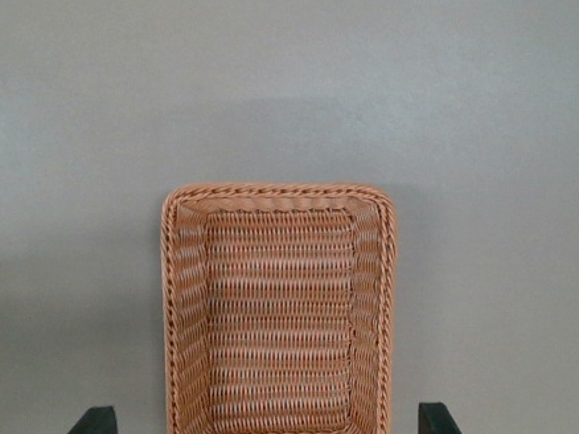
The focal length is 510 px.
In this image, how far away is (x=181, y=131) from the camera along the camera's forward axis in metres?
0.581

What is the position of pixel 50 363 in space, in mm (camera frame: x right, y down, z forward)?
(-289, 177, 620)

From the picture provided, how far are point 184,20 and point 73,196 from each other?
0.235 metres

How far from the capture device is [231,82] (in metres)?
0.573

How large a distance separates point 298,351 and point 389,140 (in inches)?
10.46

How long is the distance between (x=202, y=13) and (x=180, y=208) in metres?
0.215

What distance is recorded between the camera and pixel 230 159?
1.915 feet

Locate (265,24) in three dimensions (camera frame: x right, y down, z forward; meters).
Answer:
(-0.027, -0.211, 0.564)

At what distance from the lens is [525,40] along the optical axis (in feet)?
1.830

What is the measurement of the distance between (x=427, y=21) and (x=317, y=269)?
0.985 feet

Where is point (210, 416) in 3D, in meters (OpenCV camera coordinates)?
(-0.094, 0.237, 0.606)

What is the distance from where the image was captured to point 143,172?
1.930 feet

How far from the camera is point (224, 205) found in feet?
1.870

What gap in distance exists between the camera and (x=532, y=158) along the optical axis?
57.3 cm

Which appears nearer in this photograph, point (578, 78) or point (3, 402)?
point (578, 78)

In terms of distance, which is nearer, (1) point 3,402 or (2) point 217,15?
(2) point 217,15

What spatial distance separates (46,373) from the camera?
622 mm

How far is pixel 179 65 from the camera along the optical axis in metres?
0.572

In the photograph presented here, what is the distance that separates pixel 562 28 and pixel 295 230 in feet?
1.214

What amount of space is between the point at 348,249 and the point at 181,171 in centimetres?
21.0

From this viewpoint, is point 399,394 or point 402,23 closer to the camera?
point 402,23
